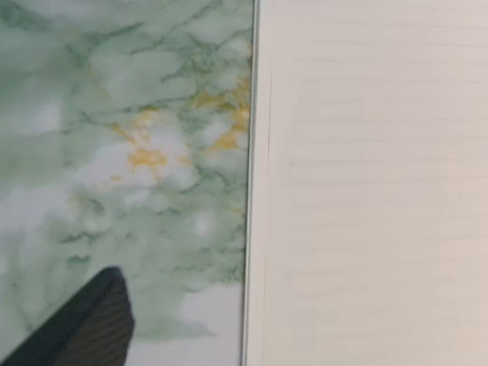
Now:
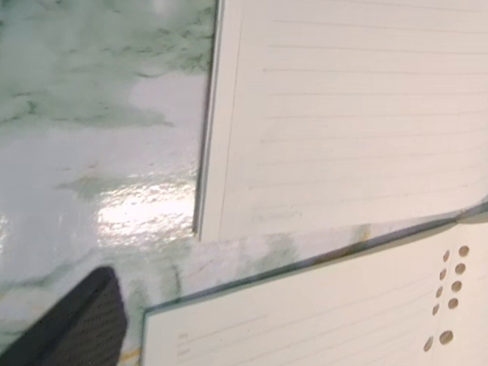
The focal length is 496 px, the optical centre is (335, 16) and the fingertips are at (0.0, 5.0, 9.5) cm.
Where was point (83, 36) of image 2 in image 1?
[145, 261]
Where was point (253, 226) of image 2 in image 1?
out of view
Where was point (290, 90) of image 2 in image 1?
[313, 291]
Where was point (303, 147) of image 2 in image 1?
[331, 347]
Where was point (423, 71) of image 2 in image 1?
[435, 259]
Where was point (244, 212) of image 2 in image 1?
out of view
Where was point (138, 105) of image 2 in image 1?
[186, 318]
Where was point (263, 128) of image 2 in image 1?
[292, 332]
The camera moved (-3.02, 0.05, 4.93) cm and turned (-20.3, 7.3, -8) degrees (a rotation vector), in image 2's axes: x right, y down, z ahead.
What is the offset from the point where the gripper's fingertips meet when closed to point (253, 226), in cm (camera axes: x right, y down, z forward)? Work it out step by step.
In image 1: out of view, so can't triangulate
Estimated depth ≈ 18.6 cm
Right of the camera ≈ -3.1 cm
Down from the camera ≈ 7.4 cm
Offset = (right, down, depth) − fingertips = (-3.1, 7.4, 18.6) − (0.0, 5.0, 9.5) = (-3.1, 2.4, 9.1) cm
Between the fingers? no
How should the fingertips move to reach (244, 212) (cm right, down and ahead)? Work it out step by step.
In image 1: out of view, so can't triangulate
Estimated depth ≈ 18.3 cm
Right of the camera ≈ -3.4 cm
Down from the camera ≈ 6.8 cm
Offset = (right, down, depth) − fingertips = (-3.4, 6.8, 18.3) − (0.0, 5.0, 9.5) = (-3.4, 1.8, 8.8) cm
Between the fingers? no
